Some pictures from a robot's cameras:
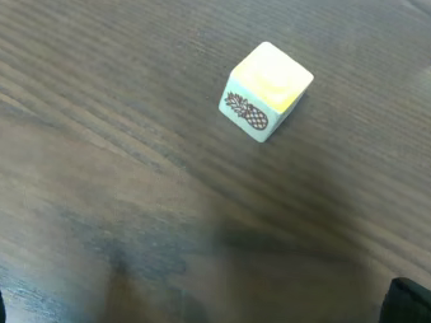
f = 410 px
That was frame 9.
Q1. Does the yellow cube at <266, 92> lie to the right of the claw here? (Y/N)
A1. Y

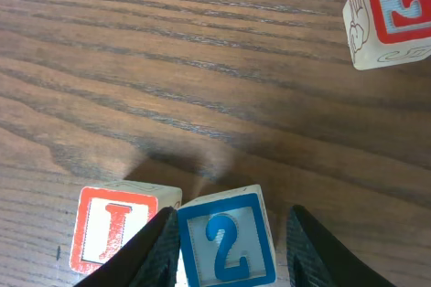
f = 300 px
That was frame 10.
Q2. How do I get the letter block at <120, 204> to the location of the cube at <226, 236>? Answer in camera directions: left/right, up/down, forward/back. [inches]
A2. right: 1.5, down: 0.3, back: 0.4

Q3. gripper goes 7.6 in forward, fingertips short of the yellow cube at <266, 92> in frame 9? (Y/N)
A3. N

